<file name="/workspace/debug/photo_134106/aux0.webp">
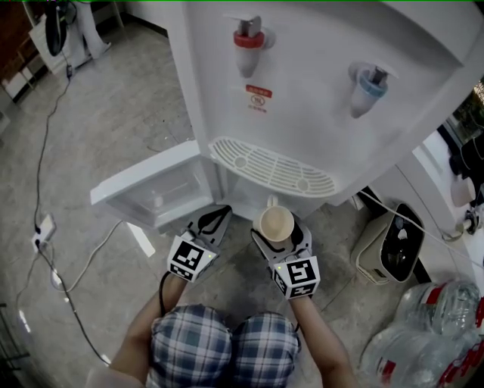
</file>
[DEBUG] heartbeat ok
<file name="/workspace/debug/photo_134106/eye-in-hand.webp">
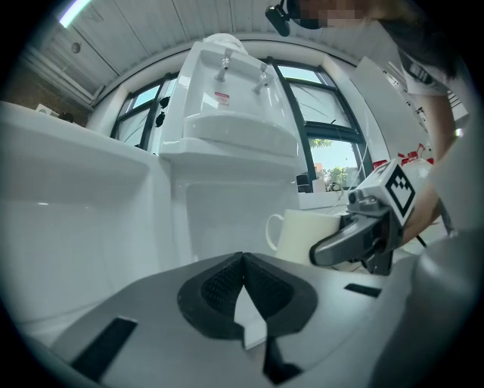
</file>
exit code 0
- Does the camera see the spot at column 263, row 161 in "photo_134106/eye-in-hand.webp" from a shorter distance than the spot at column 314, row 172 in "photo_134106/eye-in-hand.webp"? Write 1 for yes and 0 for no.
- 1
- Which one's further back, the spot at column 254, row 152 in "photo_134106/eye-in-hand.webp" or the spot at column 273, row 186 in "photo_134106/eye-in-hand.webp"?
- The spot at column 273, row 186 in "photo_134106/eye-in-hand.webp".
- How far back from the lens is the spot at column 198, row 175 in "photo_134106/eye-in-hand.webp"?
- Roughly 17.5cm.
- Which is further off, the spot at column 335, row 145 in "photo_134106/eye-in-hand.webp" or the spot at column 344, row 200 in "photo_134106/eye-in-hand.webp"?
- The spot at column 335, row 145 in "photo_134106/eye-in-hand.webp".
